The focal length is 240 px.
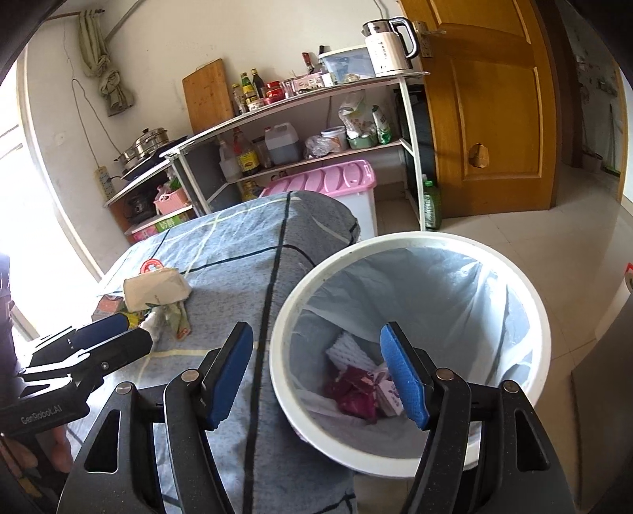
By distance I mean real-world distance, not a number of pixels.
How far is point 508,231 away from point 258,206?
113.6 centimetres

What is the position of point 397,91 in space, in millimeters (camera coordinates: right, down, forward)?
(424, -898, 963)

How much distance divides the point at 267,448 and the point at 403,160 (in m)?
1.395

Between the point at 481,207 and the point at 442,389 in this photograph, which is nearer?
the point at 442,389

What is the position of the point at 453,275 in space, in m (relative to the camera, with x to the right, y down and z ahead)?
(0.157, 0.010, 0.244)

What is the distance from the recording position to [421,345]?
285 millimetres

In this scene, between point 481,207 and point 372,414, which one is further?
point 481,207

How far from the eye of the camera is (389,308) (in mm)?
294

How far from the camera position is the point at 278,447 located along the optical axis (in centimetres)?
14.0

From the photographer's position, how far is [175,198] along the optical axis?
1039mm

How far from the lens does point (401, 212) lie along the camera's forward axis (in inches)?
48.75

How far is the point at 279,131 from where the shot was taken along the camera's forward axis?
3.618 feet

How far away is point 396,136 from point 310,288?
1.176m

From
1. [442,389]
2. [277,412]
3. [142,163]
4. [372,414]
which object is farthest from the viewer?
[142,163]

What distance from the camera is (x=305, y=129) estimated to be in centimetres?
118.9

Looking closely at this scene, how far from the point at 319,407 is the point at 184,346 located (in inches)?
6.15

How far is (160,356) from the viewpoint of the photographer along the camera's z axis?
225 millimetres
